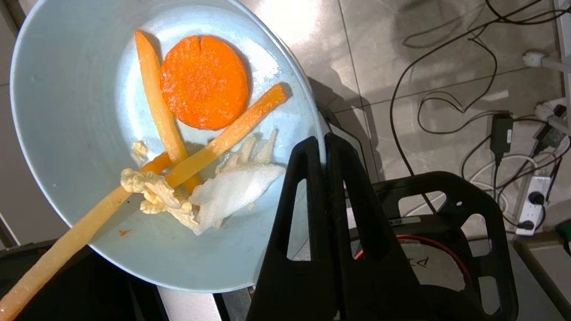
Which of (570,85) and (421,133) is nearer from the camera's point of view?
(570,85)

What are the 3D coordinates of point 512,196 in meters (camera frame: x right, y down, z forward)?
(0.744, 0.117, 1.137)

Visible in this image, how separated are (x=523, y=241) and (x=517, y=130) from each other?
0.39m

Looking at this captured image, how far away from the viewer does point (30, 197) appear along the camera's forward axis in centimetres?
105.5

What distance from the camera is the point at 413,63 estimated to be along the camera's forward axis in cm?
103.0

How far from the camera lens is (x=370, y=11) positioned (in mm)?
997

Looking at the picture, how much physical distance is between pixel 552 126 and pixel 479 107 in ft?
0.69

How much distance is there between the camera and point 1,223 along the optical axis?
97.6 centimetres

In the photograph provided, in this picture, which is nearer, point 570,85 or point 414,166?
point 570,85

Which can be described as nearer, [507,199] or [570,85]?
[570,85]

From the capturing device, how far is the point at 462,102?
1.05 m

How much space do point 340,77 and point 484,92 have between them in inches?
16.82

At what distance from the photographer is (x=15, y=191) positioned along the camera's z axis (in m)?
1.02

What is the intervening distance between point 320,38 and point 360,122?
285 mm

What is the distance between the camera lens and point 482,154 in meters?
1.10

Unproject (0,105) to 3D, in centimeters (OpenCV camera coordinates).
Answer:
(-81.0, -15.7, 102.1)

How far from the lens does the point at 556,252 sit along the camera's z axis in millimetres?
1089

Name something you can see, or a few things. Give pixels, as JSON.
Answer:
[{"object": "dish", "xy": [102, 104]}]
